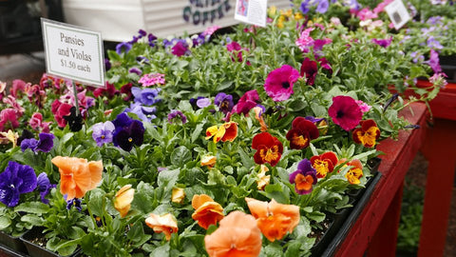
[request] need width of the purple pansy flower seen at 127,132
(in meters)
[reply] Approx. 0.055m
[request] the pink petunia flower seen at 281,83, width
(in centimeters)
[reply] Approx. 6.3cm
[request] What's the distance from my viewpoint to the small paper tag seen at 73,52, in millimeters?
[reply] Approx. 1201mm
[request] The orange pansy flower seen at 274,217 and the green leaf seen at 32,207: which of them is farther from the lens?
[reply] The green leaf
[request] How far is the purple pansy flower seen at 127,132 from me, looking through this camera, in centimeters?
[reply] Approx. 108.9cm
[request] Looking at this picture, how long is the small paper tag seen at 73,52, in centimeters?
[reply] Approx. 15.0cm
